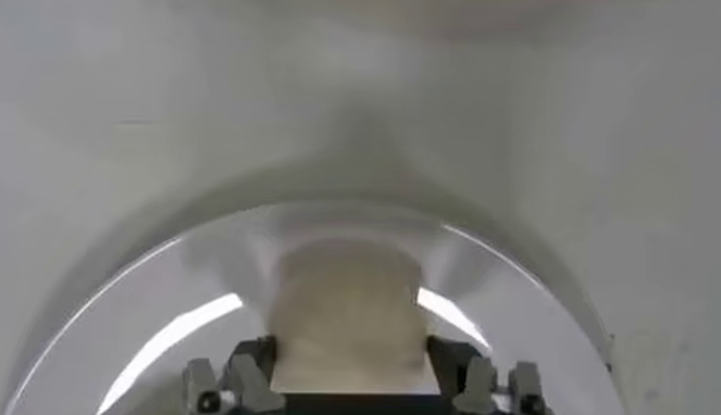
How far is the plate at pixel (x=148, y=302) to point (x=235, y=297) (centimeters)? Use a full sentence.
A straight line from the plate at pixel (x=148, y=302) to point (x=235, y=297) would be 3.9 cm long.

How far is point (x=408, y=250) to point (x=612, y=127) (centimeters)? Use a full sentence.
A straight line from point (x=408, y=250) to point (x=612, y=127) would be 14.4 cm long.

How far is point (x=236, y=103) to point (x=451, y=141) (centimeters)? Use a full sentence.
A straight line from point (x=236, y=103) to point (x=451, y=141) would be 11.6 cm long.

